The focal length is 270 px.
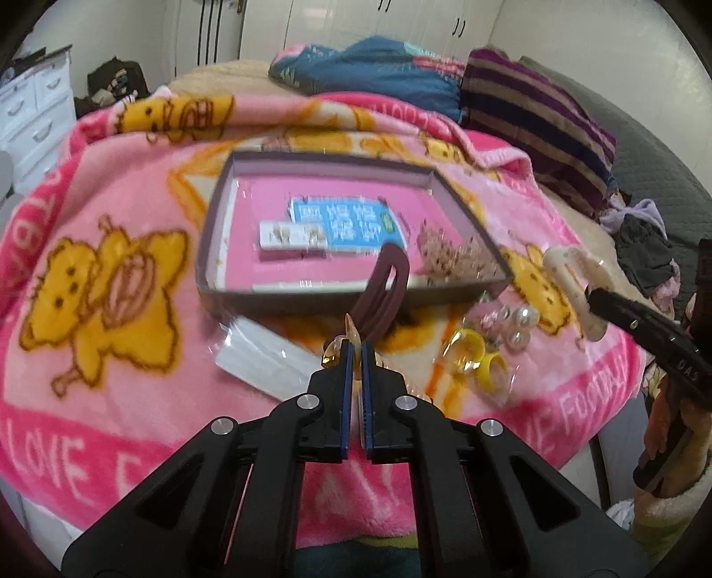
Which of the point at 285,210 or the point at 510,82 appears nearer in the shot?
the point at 285,210

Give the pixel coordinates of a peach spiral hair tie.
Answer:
[333, 353]

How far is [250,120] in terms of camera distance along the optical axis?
1.253ft

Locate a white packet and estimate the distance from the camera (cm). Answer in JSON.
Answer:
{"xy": [263, 360], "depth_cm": 17.5}

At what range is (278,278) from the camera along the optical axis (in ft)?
0.778

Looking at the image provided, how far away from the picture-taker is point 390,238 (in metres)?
0.306

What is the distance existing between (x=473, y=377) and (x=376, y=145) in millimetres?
431

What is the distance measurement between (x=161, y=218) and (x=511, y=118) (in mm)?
787

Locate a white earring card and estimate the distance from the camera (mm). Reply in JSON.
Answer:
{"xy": [289, 235], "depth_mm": 254}

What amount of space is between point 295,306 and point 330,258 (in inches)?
3.12

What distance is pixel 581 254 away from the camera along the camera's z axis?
0.443 ft

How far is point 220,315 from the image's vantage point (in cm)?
19.4

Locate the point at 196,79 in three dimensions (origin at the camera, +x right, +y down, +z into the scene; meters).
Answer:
(-0.624, -0.796, 0.706)

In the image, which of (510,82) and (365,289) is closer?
(365,289)

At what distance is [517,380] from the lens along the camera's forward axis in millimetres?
228

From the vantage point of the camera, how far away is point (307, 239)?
257 mm

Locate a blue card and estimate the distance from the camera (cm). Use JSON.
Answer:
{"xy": [342, 222], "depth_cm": 30.2}

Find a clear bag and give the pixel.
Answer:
(476,355)

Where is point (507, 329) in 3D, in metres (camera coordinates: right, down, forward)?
(0.151, 0.045, 0.240)

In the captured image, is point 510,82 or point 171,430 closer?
point 171,430

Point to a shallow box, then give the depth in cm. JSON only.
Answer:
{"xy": [213, 248], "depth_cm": 22.3}

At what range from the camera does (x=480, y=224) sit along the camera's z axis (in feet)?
1.046

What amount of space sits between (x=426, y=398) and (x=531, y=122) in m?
0.744
